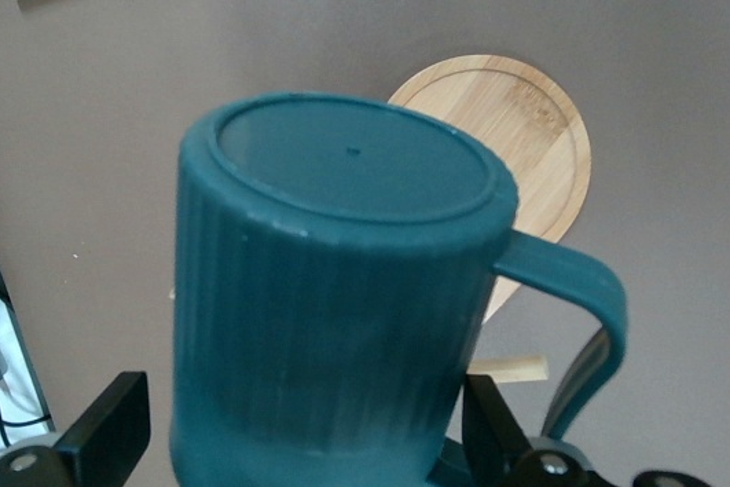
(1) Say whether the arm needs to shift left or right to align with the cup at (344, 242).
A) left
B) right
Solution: B
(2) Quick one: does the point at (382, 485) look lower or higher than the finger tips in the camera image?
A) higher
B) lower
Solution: B
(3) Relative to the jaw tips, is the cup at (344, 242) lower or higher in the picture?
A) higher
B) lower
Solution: A
